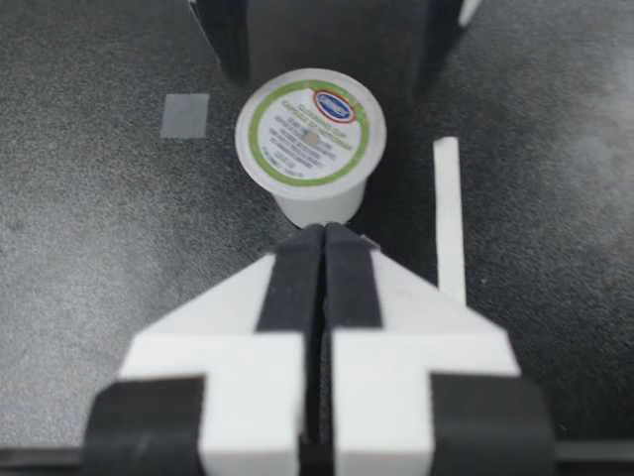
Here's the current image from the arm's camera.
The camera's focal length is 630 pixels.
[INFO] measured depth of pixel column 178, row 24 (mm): 288
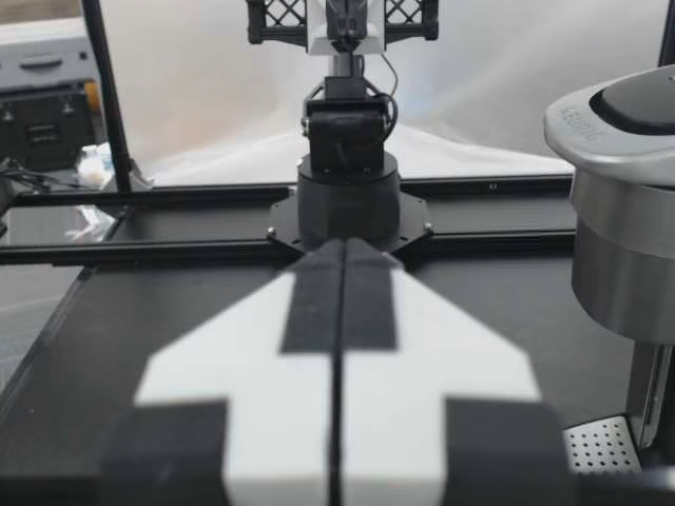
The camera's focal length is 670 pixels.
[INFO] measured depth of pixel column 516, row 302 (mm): 720
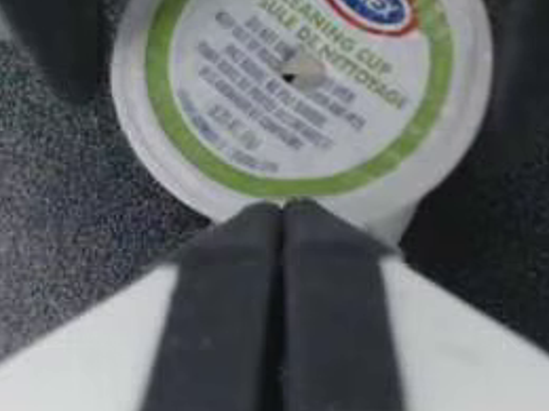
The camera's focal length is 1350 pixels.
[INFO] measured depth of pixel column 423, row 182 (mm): 178
